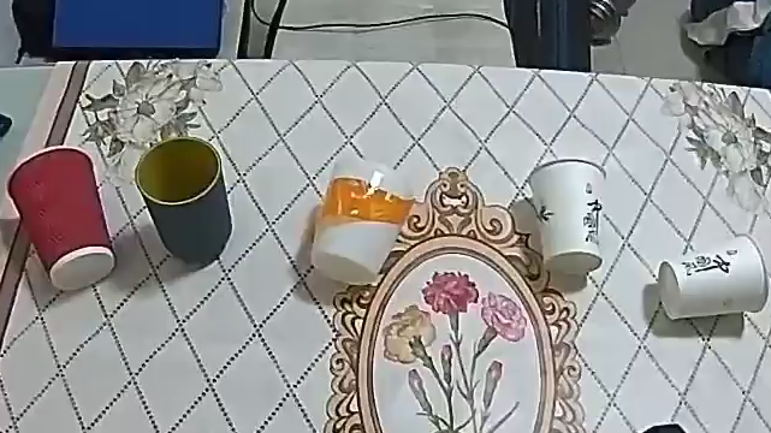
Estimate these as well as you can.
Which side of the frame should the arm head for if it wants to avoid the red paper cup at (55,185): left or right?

right

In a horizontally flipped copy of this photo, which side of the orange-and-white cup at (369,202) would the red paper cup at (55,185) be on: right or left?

right

